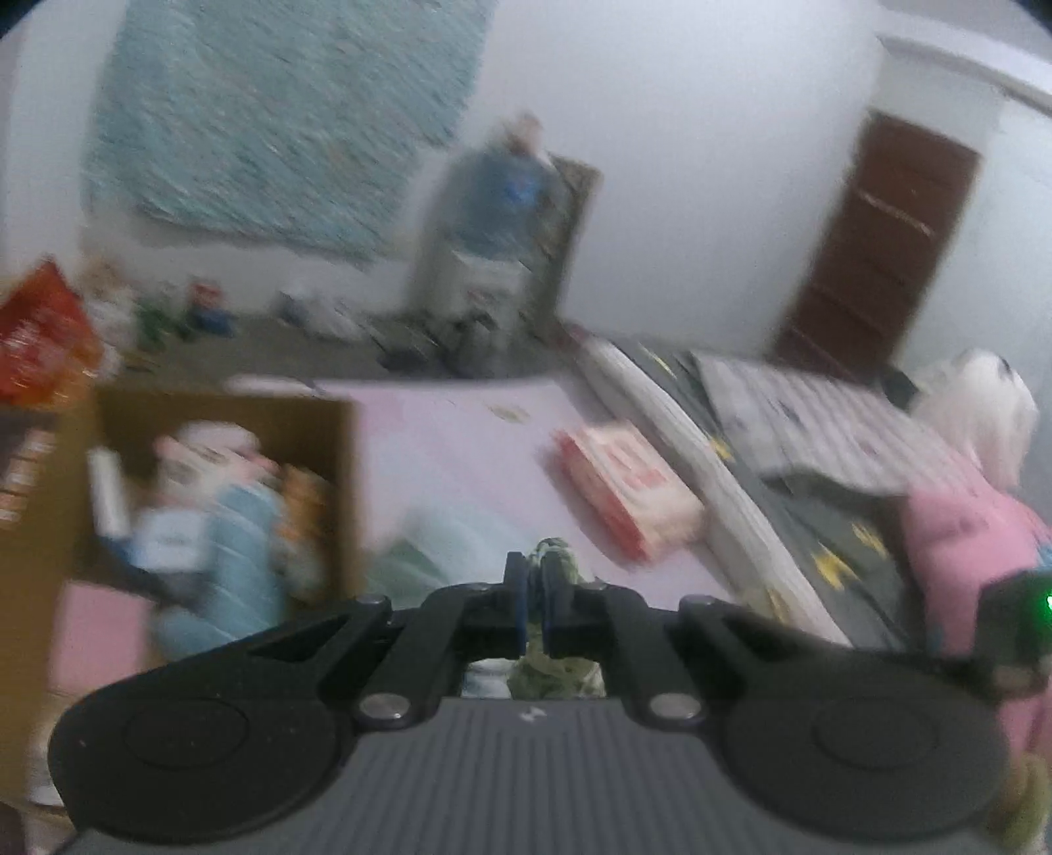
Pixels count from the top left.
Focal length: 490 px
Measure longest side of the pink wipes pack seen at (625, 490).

From one end to the other, the pink wipes pack seen at (625, 490) is roughly 18.6 centimetres.

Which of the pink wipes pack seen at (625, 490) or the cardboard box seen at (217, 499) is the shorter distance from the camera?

Of the cardboard box seen at (217, 499) and the pink wipes pack seen at (625, 490), the one nearer the lens is the cardboard box.

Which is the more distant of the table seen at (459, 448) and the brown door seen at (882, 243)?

Depth comparison of the table seen at (459, 448) and the brown door seen at (882, 243): the farther is the brown door.

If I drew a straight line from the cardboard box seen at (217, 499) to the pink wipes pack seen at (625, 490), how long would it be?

The direct distance between the cardboard box seen at (217, 499) and the pink wipes pack seen at (625, 490) works out to 41.0 centimetres.

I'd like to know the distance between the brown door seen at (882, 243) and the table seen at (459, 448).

Measured point to point, the brown door seen at (882, 243) and the table seen at (459, 448) are 272.4 centimetres apart.

